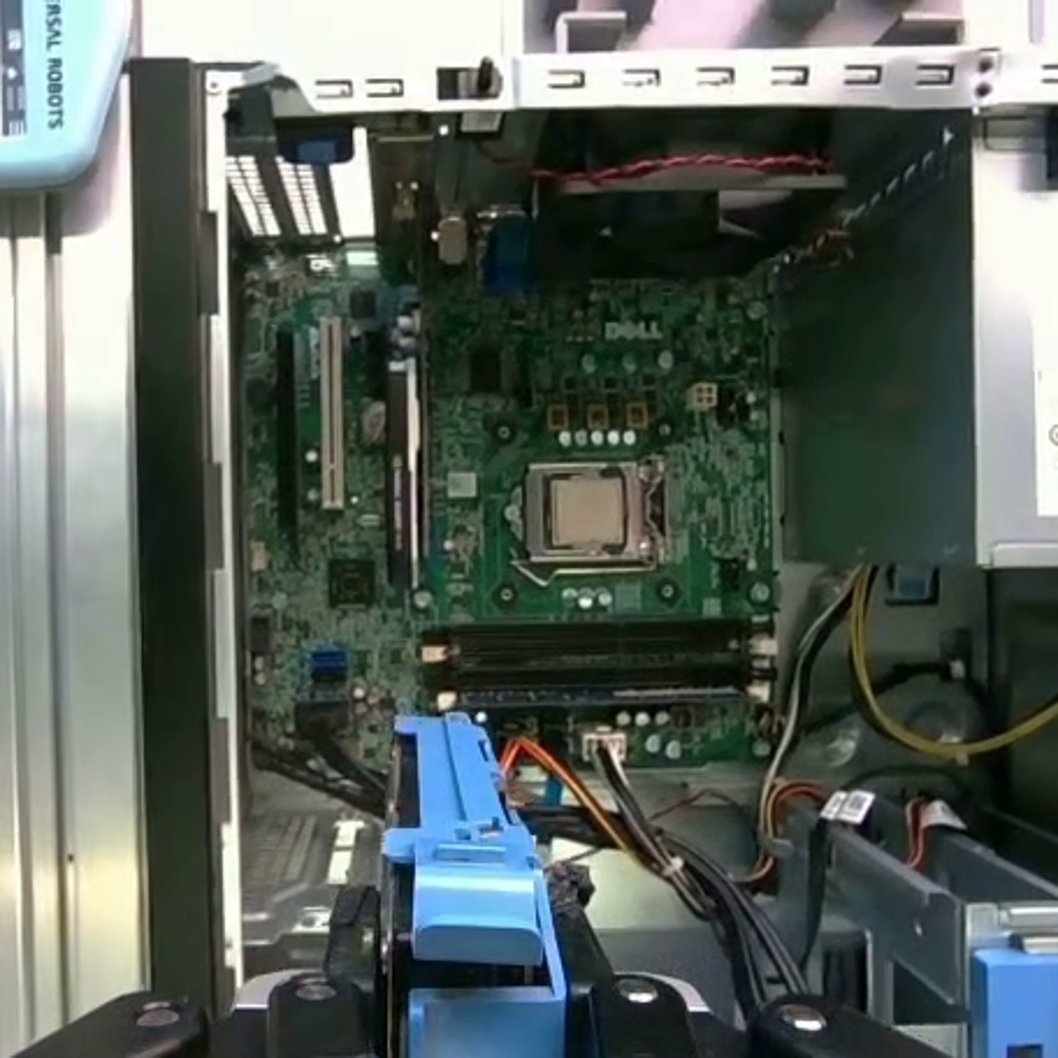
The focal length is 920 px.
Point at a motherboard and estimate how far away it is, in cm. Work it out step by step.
Location: (509, 509)
Endpoints: (244, 502), (770, 518)
Size in pixels = √((770 − 244)² + (518 − 502)²) = 526 px
Real size ≈ 24.4 cm
Depth = focal length × real size ÷ size in pixels = 920 × 24.4 ÷ 526 = 42.7 cm
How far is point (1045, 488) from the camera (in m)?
0.284
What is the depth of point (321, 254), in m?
0.423
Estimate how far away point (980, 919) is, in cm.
28.2
